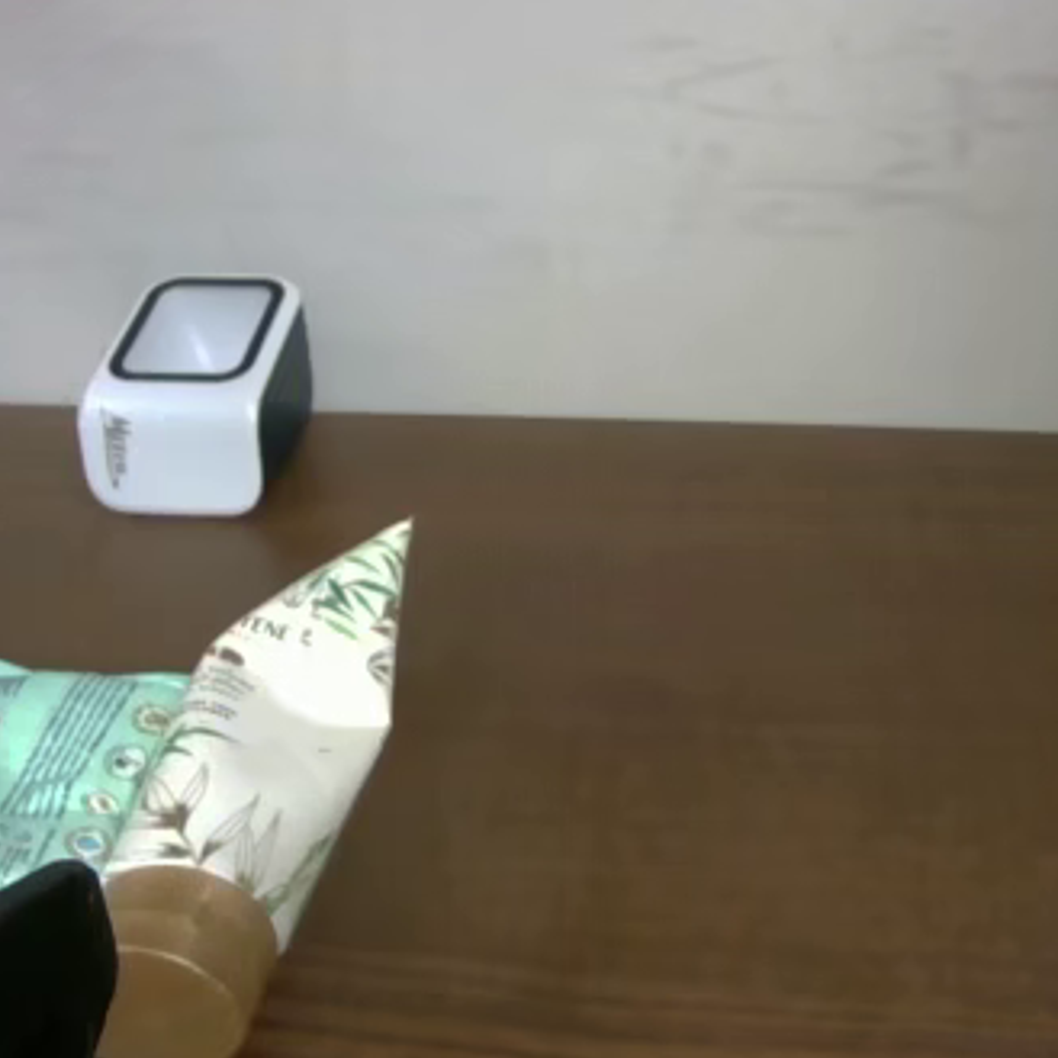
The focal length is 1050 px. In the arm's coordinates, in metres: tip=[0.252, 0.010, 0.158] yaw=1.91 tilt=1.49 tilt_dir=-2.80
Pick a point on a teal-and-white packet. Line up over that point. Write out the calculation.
Teal-and-white packet: pixel (8, 799)
Spot straight below the gripper: below the picture
Gap right in the picture ≈ -0.176 m
Gap up in the picture ≈ 0.156 m
Picture right, in the arm's axes = (cos(yaw), sin(yaw)) = (cos(1.91), sin(1.91)) = (-0.333, 0.943)
Picture up, in the arm's axes = (-sin(yaw), cos(yaw)) = (-0.943, -0.333)
Move = gap right × picture right + gap up × picture up = -0.176 × (-0.333, 0.943) + 0.156 × (-0.943, -0.333) = (-0.088, -0.218) m
Target = tip + move = (0.252, 0.010) + (-0.088, -0.218) = (0.164, -0.208) m
Length of the move = √((-0.088)² + (-0.218)²) = 0.235 m
Lined up already (within 0.02 m)? 0.235 ≥ 0.02, so no
